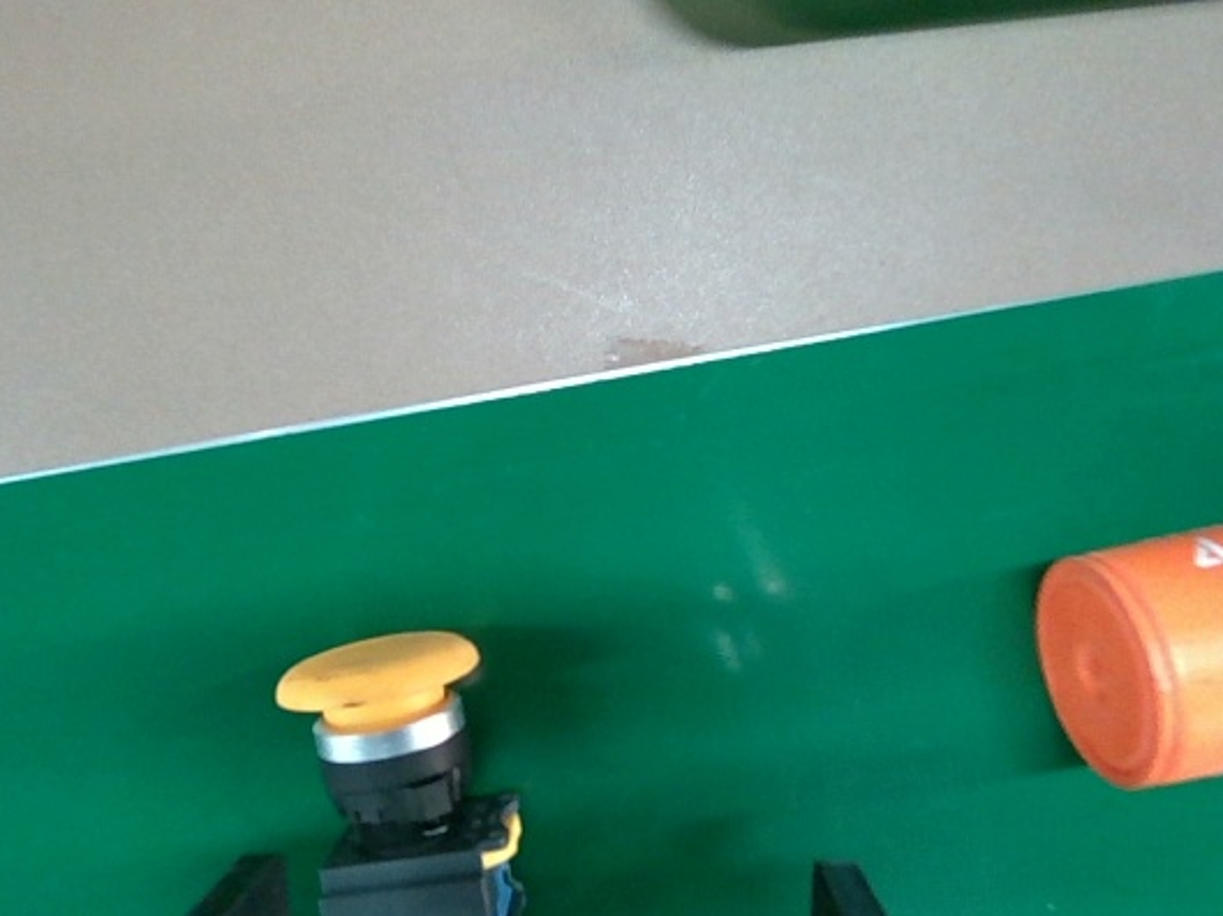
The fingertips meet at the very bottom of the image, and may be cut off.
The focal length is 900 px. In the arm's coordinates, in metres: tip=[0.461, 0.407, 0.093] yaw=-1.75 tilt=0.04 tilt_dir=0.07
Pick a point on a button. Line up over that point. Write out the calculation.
Button: at (408, 859)
Going straight down, the gripper lands at: (566, 826)
Gap right in the image ≈ -0.027 m
Gap up in the image ≈ 0.006 m (as if seen from straight overhead; perspective puts the point's pixel below the landing spot)
Image right, in the arm's axes = (cos(yaw), sin(yaw)) = (cos(-1.75), sin(-1.75)) = (-0.178, -0.984)
Image up, in the arm's axes = (-sin(yaw), cos(yaw)) = (0.984, -0.178)
Move = gap right × image right + gap up × image up = -0.027 × (-0.178, -0.984) + 0.006 × (0.984, -0.178) = (0.011, 0.025) m
New position = tip + move = (0.461, 0.407) + (0.011, 0.025) = (0.472, 0.432) m
Length of the move = √(0.011² + 0.025²) = 0.027 m
Lined up already (within 0.02 m)? 0.027 ≥ 0.02, so no
